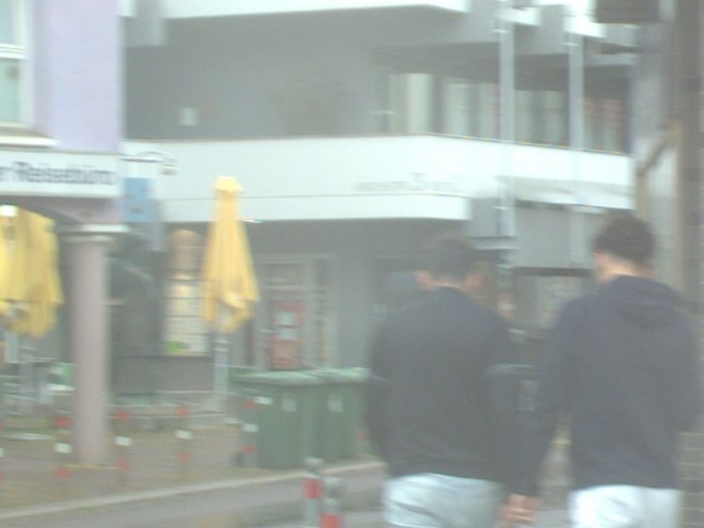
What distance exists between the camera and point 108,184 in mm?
36623

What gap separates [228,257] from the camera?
5942 centimetres

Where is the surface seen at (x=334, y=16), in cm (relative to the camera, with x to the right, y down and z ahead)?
(-29, -428, 5841)

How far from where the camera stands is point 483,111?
61.6m

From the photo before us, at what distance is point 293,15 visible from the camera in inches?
2319

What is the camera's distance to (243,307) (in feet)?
160

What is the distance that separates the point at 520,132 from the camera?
191 ft

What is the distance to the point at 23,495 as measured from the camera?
29880 millimetres

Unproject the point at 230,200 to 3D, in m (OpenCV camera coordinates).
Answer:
(-2.09, -1.07, 57.78)

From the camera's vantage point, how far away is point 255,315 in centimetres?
4876

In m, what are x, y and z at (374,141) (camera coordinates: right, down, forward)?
(0.39, -2.04, 56.44)

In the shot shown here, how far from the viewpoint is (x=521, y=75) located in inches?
2484
